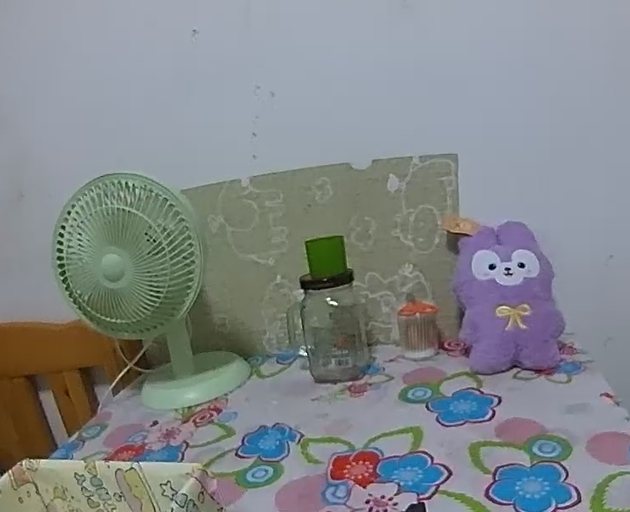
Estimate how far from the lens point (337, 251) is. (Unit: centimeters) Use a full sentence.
In camera coordinates, point (337, 251) has a depth of 66.1 cm.
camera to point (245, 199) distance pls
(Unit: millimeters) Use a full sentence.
The camera sees point (245, 199) at a depth of 807 mm.
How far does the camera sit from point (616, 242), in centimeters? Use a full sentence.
Along the camera's viewing axis, point (616, 242) is 69.1 cm out.
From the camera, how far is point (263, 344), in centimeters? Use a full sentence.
Looking through the camera, point (263, 344) is about 83.8 cm away.
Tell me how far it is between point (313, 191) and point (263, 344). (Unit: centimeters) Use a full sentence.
In the real scene, point (313, 191) and point (263, 344) are separated by 25.7 cm, point to point.
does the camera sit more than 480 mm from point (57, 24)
Yes.
